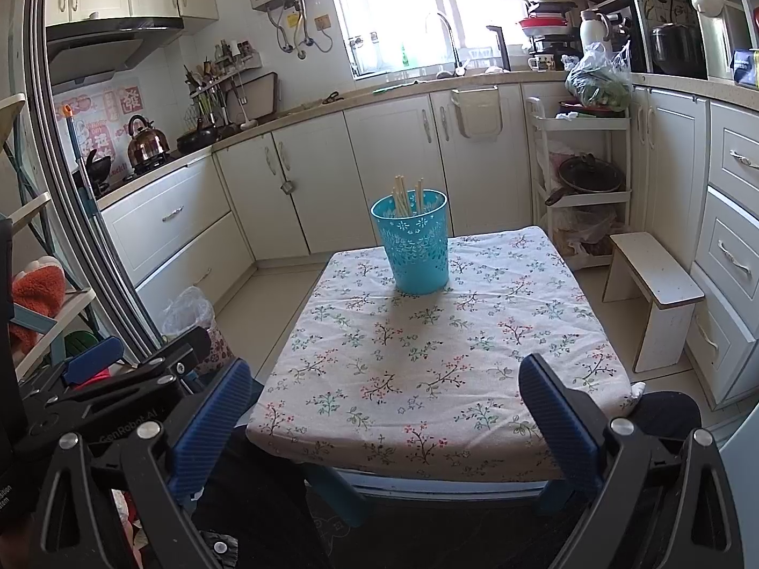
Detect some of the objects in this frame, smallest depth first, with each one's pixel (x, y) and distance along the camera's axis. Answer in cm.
1. turquoise plastic basket: [416, 246], 53.1 cm
2. white step stool: [640, 264], 73.2 cm
3. clear plastic bag: [599, 79], 76.6 cm
4. black frying pan: [583, 173], 105.8 cm
5. clear plastic bag: [580, 235], 109.2 cm
6. clear plastic bag: [559, 152], 110.0 cm
7. metal kettle: [150, 143], 126.1 cm

